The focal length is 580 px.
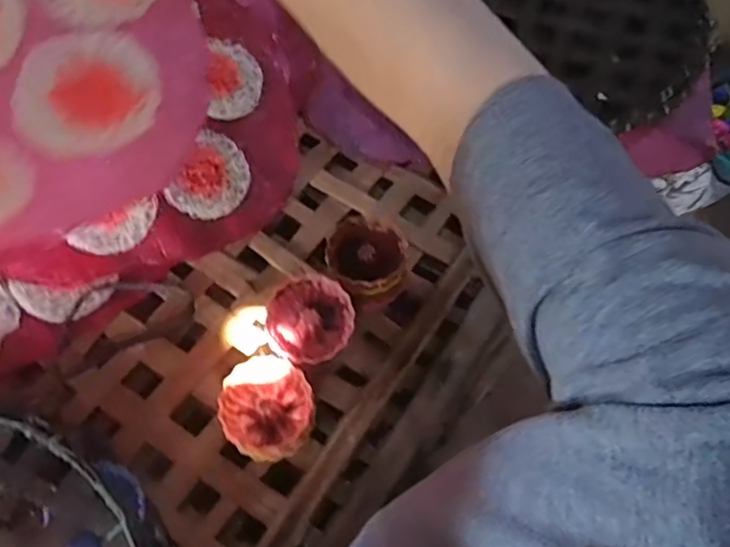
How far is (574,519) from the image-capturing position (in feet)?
0.706

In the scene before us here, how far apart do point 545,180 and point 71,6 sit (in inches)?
10.89

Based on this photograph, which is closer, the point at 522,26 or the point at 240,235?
the point at 240,235

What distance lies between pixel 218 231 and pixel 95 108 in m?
0.189

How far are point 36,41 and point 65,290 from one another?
0.202m

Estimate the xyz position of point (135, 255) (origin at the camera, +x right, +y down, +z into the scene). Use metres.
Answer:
(-0.188, -0.015, 0.473)

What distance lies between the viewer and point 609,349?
0.733 ft

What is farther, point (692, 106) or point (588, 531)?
point (692, 106)

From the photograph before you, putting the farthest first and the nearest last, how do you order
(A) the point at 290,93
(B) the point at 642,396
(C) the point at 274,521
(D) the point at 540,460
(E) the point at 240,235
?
1. (A) the point at 290,93
2. (E) the point at 240,235
3. (C) the point at 274,521
4. (D) the point at 540,460
5. (B) the point at 642,396

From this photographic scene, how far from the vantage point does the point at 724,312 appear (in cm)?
19.9

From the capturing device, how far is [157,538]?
38.7cm

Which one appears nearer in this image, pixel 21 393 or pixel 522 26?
pixel 21 393

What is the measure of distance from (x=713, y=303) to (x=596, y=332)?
0.042m

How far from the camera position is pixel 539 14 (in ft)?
1.866

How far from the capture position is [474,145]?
0.978 ft

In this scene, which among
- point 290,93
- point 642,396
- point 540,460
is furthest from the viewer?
point 290,93

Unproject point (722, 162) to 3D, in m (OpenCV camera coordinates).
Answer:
(0.930, -0.290, 1.502)

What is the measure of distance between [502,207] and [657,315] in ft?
0.295

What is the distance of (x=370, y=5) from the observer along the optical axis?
292 mm

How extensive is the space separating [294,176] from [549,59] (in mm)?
265

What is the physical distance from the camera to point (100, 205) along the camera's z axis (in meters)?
0.277

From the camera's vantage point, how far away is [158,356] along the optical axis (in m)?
0.451

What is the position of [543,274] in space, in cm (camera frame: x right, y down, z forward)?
(7.8, 0.1, 25.3)
